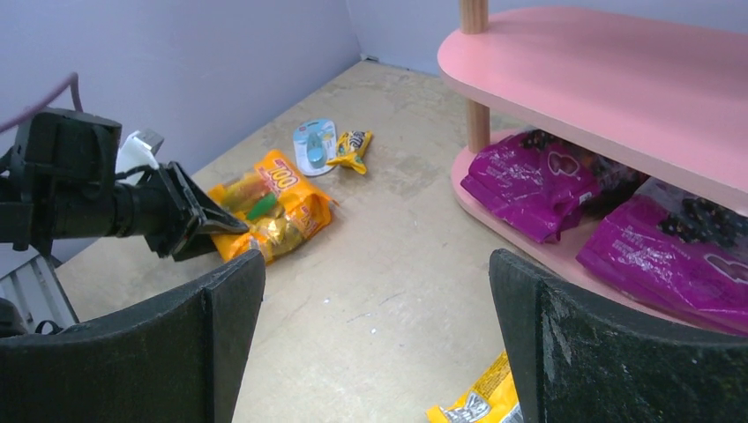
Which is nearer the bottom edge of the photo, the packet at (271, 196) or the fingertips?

the fingertips

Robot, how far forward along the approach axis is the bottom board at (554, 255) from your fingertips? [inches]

5.3 inches

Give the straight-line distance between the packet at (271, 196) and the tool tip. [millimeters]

381 millimeters

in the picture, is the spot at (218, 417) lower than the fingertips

yes

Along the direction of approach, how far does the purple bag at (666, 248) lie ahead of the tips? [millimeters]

87 millimeters

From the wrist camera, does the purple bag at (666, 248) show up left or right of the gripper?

right

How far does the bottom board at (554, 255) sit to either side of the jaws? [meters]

right by 0.180 meters

